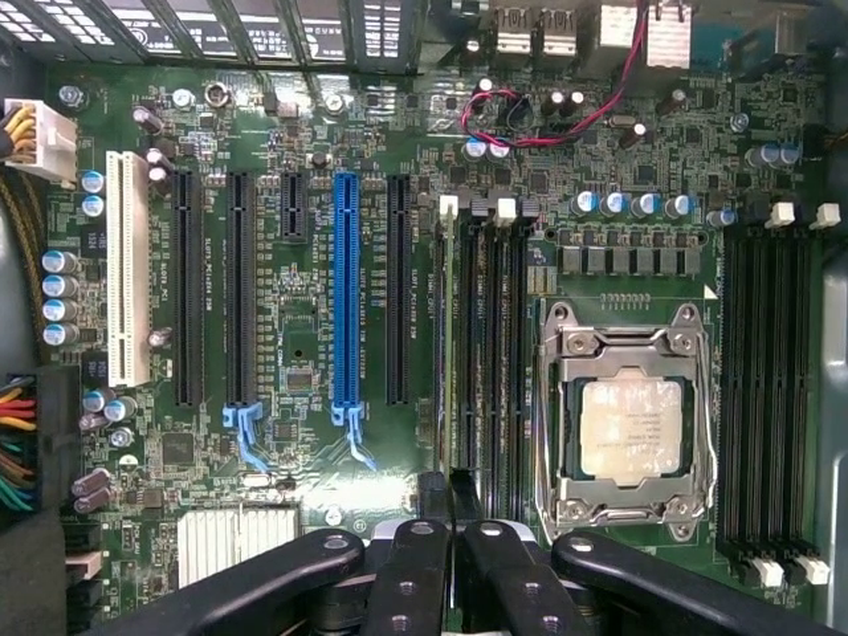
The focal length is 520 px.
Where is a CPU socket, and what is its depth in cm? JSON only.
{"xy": [634, 424], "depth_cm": 21.4}
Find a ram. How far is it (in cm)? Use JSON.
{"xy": [448, 337], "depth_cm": 21.1}
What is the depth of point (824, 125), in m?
0.23
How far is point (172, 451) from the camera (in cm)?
20.5
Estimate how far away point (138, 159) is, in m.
0.19
